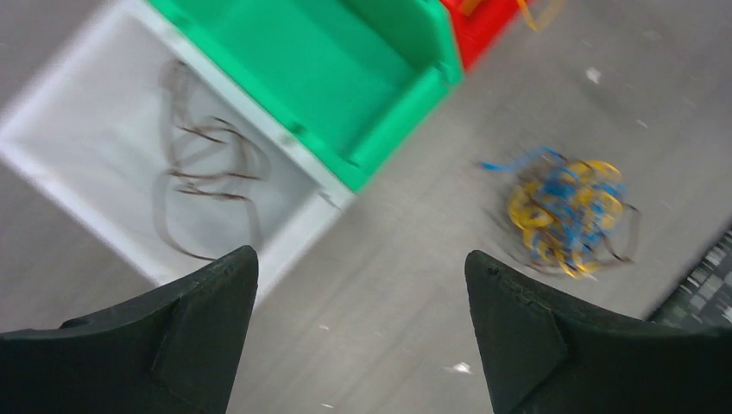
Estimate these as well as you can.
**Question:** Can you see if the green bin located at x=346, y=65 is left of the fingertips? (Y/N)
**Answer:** Y

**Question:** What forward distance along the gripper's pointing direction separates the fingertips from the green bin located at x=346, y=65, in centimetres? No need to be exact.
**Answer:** approx. 20 centimetres

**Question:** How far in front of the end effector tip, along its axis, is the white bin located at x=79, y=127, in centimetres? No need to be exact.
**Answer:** approx. 12 centimetres

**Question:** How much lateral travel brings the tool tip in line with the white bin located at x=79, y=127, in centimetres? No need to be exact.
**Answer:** left: 19 centimetres

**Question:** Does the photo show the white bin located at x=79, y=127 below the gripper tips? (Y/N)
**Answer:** N

